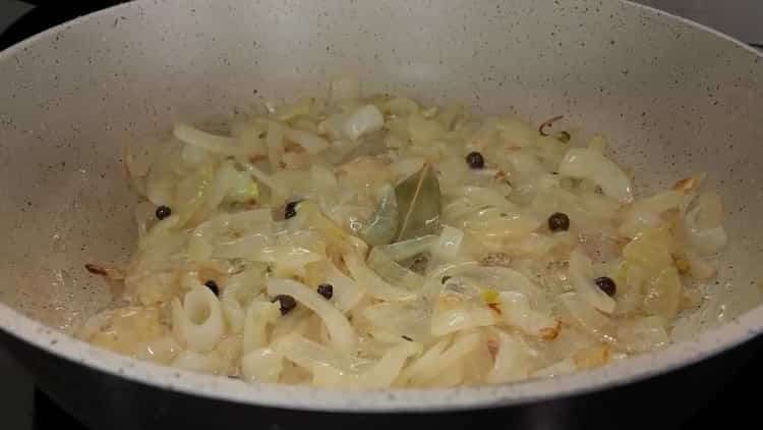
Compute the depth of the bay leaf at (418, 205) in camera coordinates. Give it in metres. Approx. 0.530m.
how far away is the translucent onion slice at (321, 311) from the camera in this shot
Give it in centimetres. Approx. 47.2cm.
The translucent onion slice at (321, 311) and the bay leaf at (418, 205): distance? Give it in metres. Approx. 0.082m.
